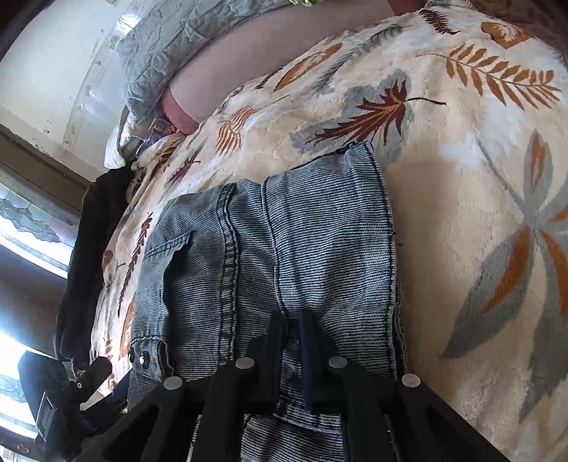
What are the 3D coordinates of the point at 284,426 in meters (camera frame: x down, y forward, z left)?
(0.088, 0.079, 0.000)

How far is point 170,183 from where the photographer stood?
458mm

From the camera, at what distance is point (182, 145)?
60.3cm

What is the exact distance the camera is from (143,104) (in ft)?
1.851

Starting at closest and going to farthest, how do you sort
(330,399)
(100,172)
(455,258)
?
1. (330,399)
2. (455,258)
3. (100,172)

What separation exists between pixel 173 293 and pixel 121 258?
40.4 centimetres

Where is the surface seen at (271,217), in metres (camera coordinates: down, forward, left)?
(-0.008, 0.138, 0.007)

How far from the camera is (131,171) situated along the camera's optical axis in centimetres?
76.5

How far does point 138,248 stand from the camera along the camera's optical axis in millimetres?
410

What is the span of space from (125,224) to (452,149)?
629mm

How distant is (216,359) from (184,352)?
1.09 inches

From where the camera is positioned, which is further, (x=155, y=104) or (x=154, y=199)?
(x=155, y=104)

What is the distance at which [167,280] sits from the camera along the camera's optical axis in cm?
15.6

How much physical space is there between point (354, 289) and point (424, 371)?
54 millimetres

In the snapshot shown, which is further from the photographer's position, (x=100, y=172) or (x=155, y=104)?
(x=100, y=172)

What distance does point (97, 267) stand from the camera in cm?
54.1

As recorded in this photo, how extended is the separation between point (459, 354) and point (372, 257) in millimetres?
63

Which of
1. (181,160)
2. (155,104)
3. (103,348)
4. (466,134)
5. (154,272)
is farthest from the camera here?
(155,104)

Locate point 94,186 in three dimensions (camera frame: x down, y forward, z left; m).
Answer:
(-0.179, 0.620, 0.669)

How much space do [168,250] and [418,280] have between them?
0.591ft

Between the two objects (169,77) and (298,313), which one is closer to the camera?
(298,313)

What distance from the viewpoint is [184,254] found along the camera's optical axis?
0.164 metres

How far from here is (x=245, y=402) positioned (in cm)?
5.8
